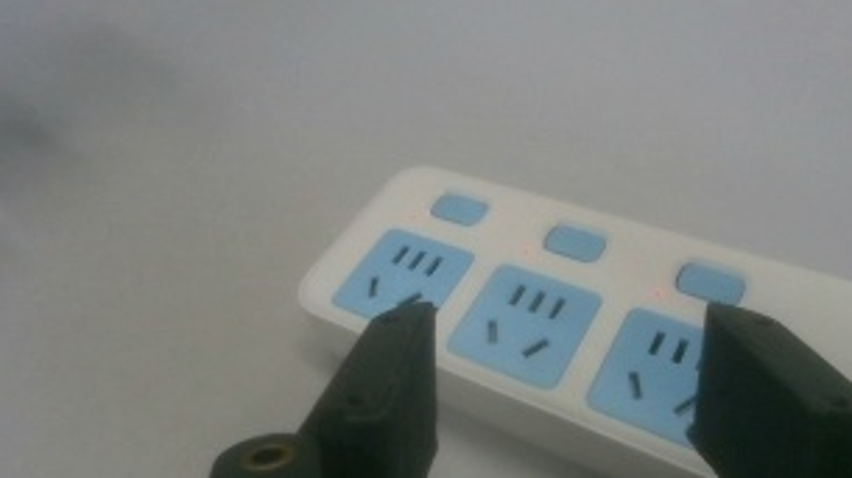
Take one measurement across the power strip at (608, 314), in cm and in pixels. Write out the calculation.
Real size: about 7.2 cm
Opposite edges: (551, 449), (645, 228)
Apparent size = sqrt((645 - 551)^2 + (449 - 228)^2) = 240 px
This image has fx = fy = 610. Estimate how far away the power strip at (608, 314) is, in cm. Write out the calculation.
Distance = focal length * real size / apparent size = 610 * 7.2 / 240 = 18.3 cm
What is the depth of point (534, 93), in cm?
28.1
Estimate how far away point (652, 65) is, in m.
0.28
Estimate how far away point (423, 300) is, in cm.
18.0
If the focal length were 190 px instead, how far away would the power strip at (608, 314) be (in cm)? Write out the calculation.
Distance = focal length * real size / apparent size = 190 * 7.2 / 240 = 5.7 cm
